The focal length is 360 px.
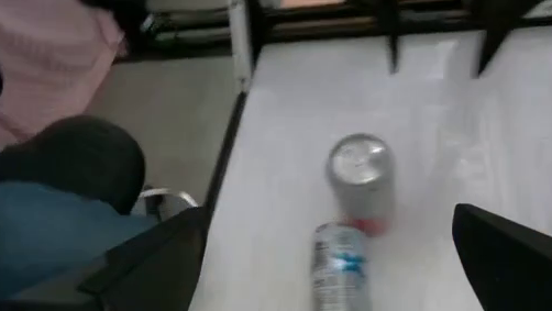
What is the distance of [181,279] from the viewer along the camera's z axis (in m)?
0.087

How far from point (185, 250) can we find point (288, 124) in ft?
1.483

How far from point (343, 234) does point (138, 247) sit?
305mm

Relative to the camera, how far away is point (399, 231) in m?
0.401

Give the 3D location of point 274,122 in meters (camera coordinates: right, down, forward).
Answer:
(-0.001, -0.049, 0.544)

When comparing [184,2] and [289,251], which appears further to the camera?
[184,2]

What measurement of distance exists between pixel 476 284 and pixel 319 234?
0.283 metres

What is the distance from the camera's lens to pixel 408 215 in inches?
16.02

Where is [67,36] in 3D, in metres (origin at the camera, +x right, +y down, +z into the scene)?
(-1.149, -0.657, 2.082)

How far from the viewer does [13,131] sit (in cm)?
202.9

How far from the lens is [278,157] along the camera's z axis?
1.665ft

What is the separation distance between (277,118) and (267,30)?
187 mm

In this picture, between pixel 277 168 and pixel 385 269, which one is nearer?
pixel 385 269

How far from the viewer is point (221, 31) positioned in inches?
26.87

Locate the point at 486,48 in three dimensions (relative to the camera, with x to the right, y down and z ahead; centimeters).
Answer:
(15.7, -8.0, 25.7)

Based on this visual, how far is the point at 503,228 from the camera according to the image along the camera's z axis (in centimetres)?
8.5

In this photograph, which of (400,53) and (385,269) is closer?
(385,269)

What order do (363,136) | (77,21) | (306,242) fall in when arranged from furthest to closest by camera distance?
(77,21) → (306,242) → (363,136)

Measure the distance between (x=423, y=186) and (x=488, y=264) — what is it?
353mm

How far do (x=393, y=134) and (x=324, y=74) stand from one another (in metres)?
0.159

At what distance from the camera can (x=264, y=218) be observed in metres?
0.463

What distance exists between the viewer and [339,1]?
24.41 inches

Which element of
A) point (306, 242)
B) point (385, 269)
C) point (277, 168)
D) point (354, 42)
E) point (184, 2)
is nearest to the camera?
point (385, 269)
